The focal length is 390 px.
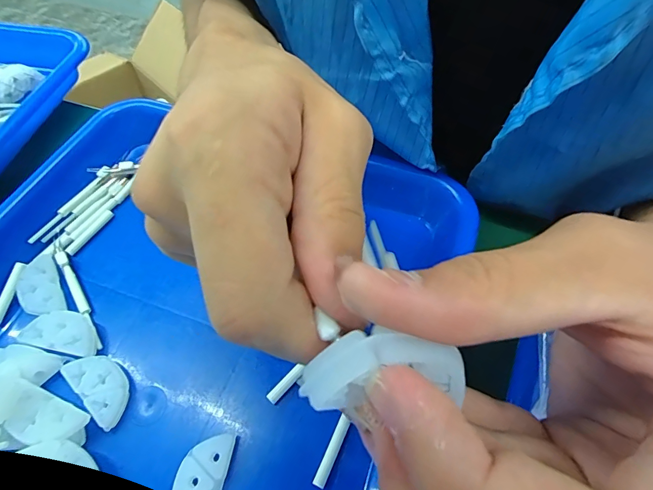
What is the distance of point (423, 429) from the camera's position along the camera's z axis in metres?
0.067

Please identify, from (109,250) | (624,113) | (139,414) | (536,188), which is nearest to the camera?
(624,113)

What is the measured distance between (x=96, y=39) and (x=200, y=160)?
1818 mm

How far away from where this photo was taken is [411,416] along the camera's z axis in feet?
0.224

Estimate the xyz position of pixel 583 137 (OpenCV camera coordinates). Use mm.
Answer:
(114, -47, 173)

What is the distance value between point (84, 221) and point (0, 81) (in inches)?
5.99

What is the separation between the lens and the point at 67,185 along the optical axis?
238 millimetres

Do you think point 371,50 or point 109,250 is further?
point 109,250

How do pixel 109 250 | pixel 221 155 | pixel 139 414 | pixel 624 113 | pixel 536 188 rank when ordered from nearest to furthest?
pixel 221 155
pixel 624 113
pixel 139 414
pixel 536 188
pixel 109 250

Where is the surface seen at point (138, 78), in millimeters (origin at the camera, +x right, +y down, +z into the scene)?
(-511, -454, 1063)

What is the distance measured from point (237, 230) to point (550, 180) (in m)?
0.176

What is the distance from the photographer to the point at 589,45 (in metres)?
0.128

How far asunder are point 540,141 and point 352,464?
17.3 cm

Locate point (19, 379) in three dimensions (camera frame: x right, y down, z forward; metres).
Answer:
(-0.140, 0.062, 0.179)

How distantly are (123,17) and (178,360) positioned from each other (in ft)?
6.112

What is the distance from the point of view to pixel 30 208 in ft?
0.732

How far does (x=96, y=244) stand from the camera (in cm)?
23.3

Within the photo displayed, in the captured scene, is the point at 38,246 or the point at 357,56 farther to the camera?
the point at 38,246

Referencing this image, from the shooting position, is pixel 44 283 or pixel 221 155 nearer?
pixel 221 155

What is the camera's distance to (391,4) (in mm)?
155

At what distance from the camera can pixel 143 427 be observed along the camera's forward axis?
17.9 centimetres

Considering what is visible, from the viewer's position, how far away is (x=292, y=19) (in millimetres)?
192

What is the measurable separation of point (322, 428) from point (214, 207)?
0.427ft
